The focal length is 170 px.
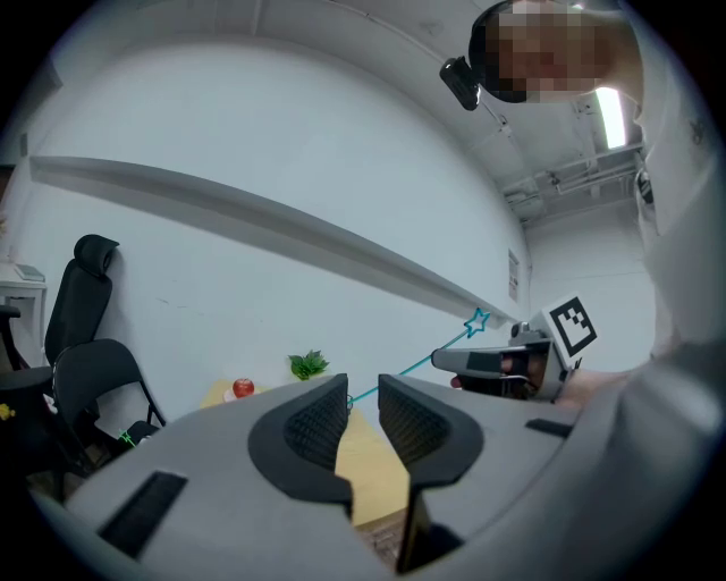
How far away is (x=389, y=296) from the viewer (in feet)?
3.187

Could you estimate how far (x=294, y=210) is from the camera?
61.7 centimetres

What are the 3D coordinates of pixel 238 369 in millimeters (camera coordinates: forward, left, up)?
(610, 538, -340)

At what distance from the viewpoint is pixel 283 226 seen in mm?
726

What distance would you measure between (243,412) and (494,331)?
219.6cm

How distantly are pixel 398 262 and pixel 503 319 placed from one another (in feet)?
5.858

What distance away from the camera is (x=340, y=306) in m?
0.838

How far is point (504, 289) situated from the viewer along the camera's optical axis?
149.6 centimetres

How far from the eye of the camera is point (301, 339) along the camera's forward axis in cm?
74.3

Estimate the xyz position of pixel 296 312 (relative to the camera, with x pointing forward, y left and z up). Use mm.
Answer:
(742, 299, -97)

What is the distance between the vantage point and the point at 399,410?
8.3 cm

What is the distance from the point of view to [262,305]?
67.6 cm

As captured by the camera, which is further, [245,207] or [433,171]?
[433,171]

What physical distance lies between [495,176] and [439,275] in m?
2.143

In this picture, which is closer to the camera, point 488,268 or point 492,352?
point 492,352

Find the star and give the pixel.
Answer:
(478, 322)

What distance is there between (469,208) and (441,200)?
40.7cm

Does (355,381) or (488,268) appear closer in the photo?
(355,381)
